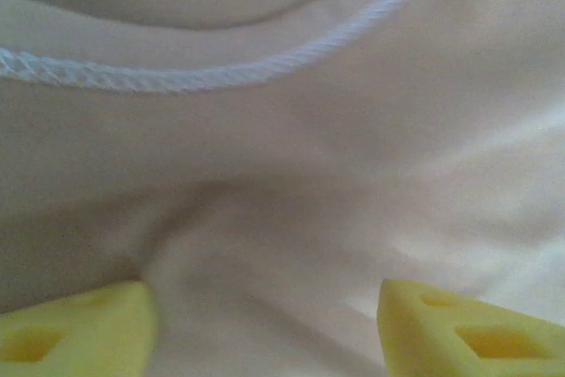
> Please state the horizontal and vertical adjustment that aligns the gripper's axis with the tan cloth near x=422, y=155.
right 4.4cm, up 2.0cm
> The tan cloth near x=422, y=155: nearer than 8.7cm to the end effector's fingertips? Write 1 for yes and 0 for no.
1
